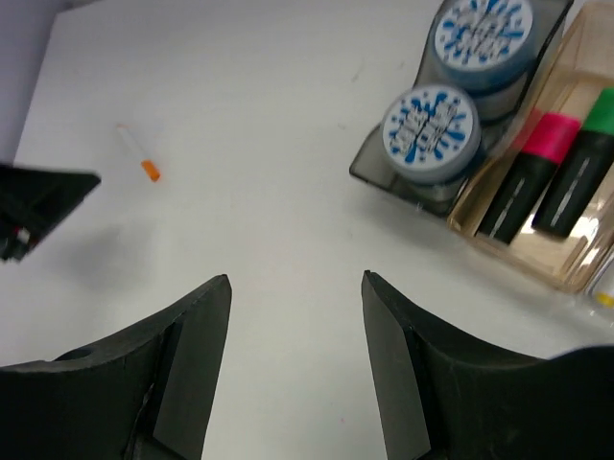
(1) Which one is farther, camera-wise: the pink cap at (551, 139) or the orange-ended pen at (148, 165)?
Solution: The orange-ended pen lies farther out.
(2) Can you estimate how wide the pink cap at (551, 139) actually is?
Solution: Maybe 2.5 centimetres.
